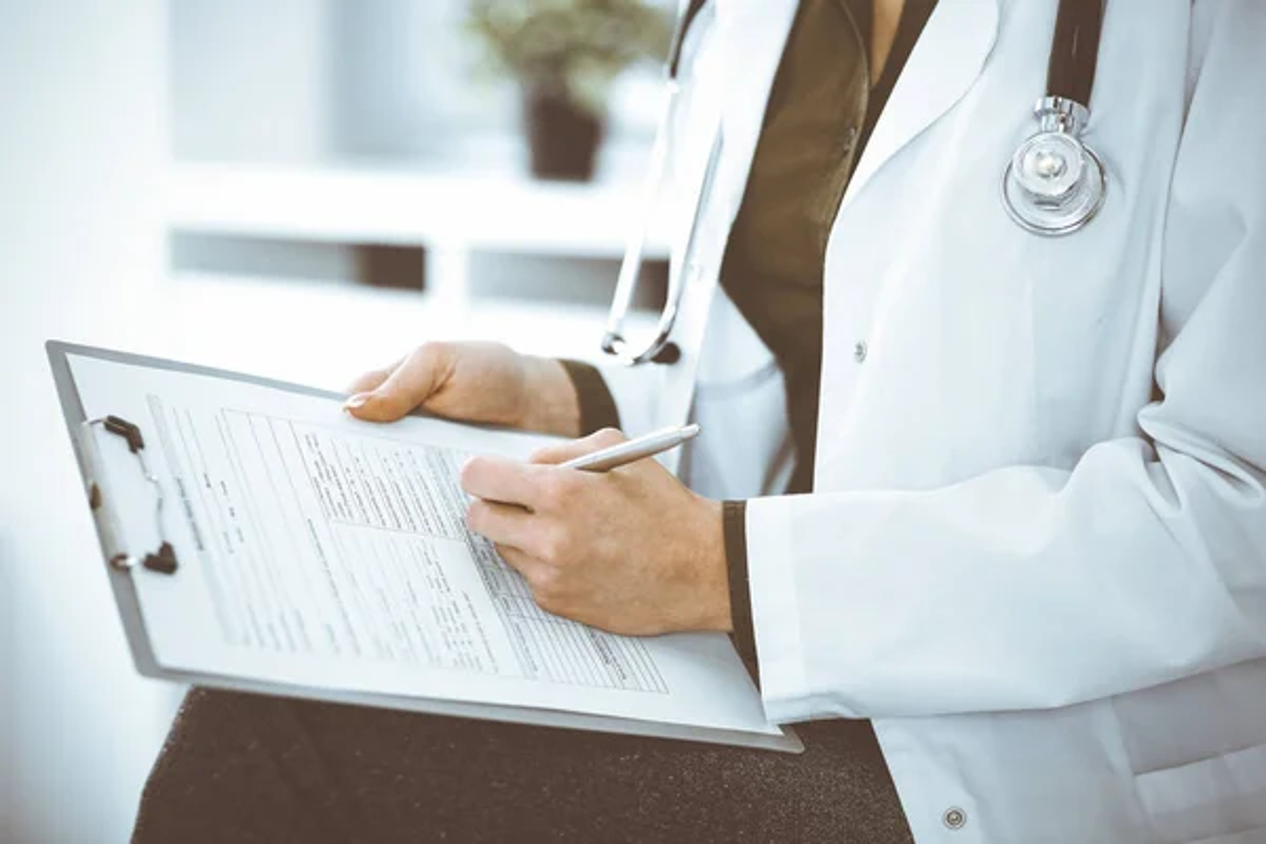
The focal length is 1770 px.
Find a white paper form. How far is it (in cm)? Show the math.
Location: (368, 564)
Edge pixels: (77, 387), (773, 729)
Apparent size = √((773 − 77)² + (729 − 387)²) = 775 px
Physical size ≈ 34.6 cm
Depth = focal length × physical size / apparent size = 1770 × 34.6 / 775 = 79.0 cm
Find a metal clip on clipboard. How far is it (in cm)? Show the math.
Location: (106, 505)
Edge pixels: (104, 416), (148, 570)
Apparent size = √((148 − 104)² + (570 − 416)²) = 160 px
Physical size ≈ 6.6 cm
Depth = focal length × physical size / apparent size = 1770 × 6.6 / 160 = 73.0 cm
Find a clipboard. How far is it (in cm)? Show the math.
Location: (167, 562)
Edge pixels: (79, 467), (794, 752)
Apparent size = √((794 − 79)² + (752 − 467)²) = 770 px
Physical size ≈ 31.6 cm
Depth = focal length × physical size / apparent size = 1770 × 31.6 / 770 = 72.6 cm
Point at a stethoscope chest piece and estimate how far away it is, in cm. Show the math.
Location: (1056, 174)
Edge pixels: (1047, 235), (1064, 100)
Apparent size = √((1064 − 1047)² + (235 − 100)²) = 136 px
Physical size ≈ 6.5 cm
Depth = focal length × physical size / apparent size = 1770 × 6.5 / 136 = 84.6 cm
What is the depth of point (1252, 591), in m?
0.809
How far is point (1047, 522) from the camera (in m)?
0.813
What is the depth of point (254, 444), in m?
0.833
